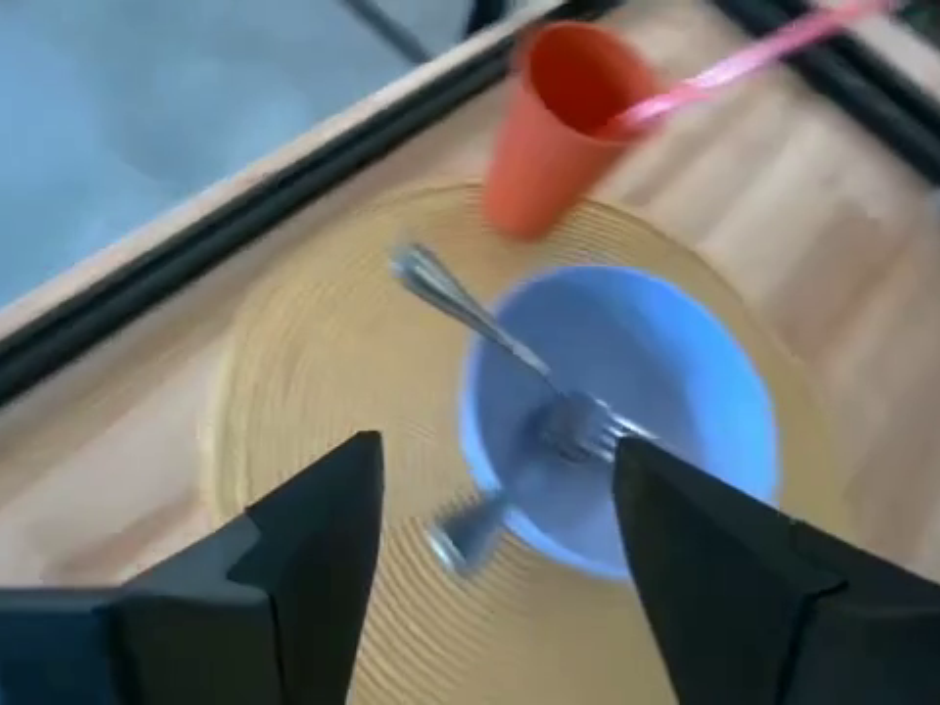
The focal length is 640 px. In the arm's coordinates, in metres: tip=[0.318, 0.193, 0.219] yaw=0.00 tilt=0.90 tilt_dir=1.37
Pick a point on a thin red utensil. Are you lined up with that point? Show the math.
Thin red utensil: pixel (660, 104)
Spot straight below the gripper: (364, 626)
Offset right in the picture: about 0.116 m
Offset up in the picture: about 0.233 m
Picture right, in the arm's axes = (cos(yaw), sin(yaw)) = (cos(0.00), sin(0.00)) = (1.000, 0.000)
Picture up, in the arm's axes = (-sin(yaw), cos(yaw)) = (0.000, 1.000)
Move = offset right * picture right + offset up * picture up = 0.116 * (1.000, 0.000) + 0.233 * (0.000, 1.000) = (0.116, 0.233) m
New position = tip + move = (0.318, 0.193) + (0.116, 0.233) = (0.434, 0.426) m
Length of the move = sqrt(0.116^2 + 0.233^2) = 0.260 m
Lined up (within 0.02 m)? 0.260 >= 0.02, so no
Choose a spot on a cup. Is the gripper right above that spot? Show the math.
Cup: pixel (588, 77)
Spot straight below the gripper: (364, 626)
Offset right in the picture: about 0.088 m
Offset up in the picture: about 0.267 m
Picture right, in the arm's axes = (cos(yaw), sin(yaw)) = (cos(0.00), sin(0.00)) = (1.000, 0.000)
Picture up, in the arm's axes = (-sin(yaw), cos(yaw)) = (0.000, 1.000)
Move = offset right * picture right + offset up * picture up = 0.088 * (1.000, 0.000) + 0.267 * (0.000, 1.000) = (0.088, 0.267) m
New position = tip + move = (0.318, 0.193) + (0.088, 0.267) = (0.406, 0.460) m
Length of the move = sqrt(0.088^2 + 0.267^2) = 0.281 m
Lined up (within 0.02 m)? 0.281 >= 0.02, so no
